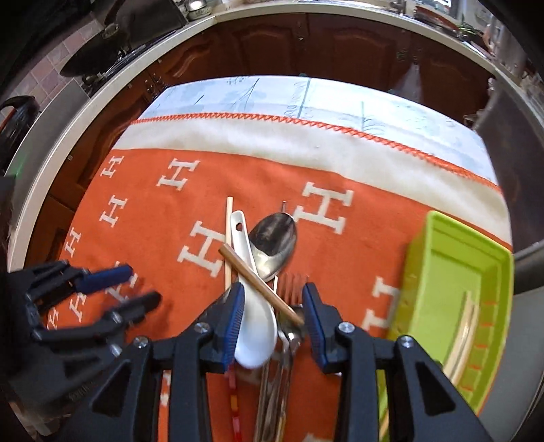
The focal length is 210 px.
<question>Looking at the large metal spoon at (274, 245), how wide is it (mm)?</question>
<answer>Approx. 35 mm</answer>
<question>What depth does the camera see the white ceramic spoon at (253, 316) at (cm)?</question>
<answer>Approx. 14.5 cm</answer>
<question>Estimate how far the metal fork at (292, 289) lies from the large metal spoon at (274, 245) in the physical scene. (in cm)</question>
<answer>Approx. 3.8 cm</answer>
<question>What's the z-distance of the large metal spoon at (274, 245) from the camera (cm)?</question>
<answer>Approx. 15.8 cm</answer>
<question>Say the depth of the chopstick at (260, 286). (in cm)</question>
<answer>Approx. 14.8 cm</answer>
